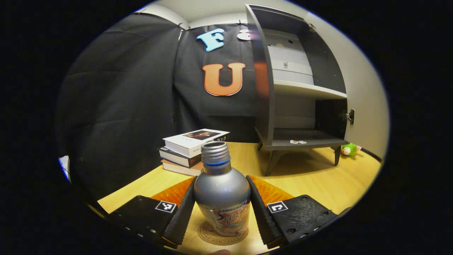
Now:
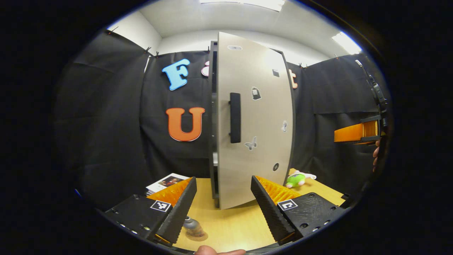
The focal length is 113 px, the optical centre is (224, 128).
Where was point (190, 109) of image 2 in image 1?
[229, 65]
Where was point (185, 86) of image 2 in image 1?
[222, 47]
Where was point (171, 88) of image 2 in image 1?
[207, 49]
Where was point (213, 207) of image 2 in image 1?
[258, 170]
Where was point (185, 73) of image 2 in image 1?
[221, 38]
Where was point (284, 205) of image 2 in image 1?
on the gripper
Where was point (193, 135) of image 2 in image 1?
[232, 89]
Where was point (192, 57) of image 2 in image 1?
[225, 28]
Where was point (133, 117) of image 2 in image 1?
[165, 74]
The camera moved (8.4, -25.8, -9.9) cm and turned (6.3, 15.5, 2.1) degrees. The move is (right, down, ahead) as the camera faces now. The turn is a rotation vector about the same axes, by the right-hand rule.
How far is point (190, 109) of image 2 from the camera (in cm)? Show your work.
Same point in image 1: (229, 65)
Lens distortion: too large to triangulate
Depth by eye: about 80.1 cm
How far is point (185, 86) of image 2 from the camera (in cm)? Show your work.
Same point in image 1: (222, 47)
Lens distortion: too large to triangulate
Depth by eye: about 80.3 cm
